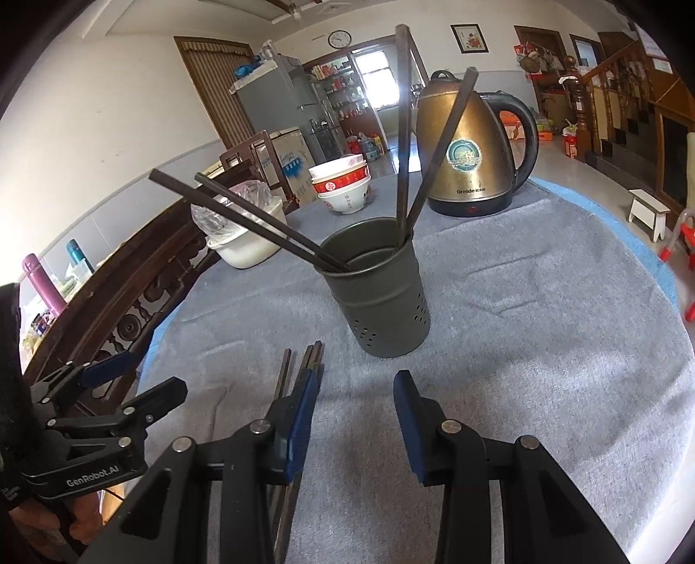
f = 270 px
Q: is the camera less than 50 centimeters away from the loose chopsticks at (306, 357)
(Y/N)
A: Y.
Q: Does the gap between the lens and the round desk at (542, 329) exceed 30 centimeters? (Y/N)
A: N.
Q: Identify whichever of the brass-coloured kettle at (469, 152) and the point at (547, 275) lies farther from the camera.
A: I'd go with the brass-coloured kettle at (469, 152).
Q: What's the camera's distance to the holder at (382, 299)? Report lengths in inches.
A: 7.6 inches from the camera.
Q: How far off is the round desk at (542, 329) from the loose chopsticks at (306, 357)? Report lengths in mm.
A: About 227 millimeters apart.
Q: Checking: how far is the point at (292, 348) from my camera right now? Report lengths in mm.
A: 296 millimeters from the camera.
